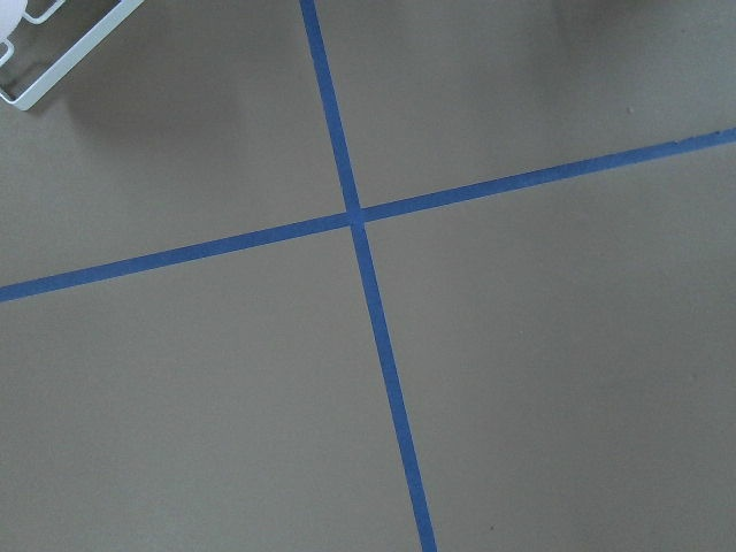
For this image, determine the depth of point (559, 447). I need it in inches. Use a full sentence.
Point (559, 447) lies at roughly 14.6 in from the camera.
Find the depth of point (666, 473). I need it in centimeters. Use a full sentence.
Point (666, 473) is at a depth of 37.2 cm.
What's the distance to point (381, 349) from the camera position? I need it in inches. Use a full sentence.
From the lens, point (381, 349) is about 14.6 in away.
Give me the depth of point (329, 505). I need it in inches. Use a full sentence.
From the viewpoint of this photo, point (329, 505) is 14.4 in away.
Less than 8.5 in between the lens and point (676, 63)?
No
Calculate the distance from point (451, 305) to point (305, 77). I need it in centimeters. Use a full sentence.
The straight-line distance between point (451, 305) and point (305, 77) is 18.9 cm.
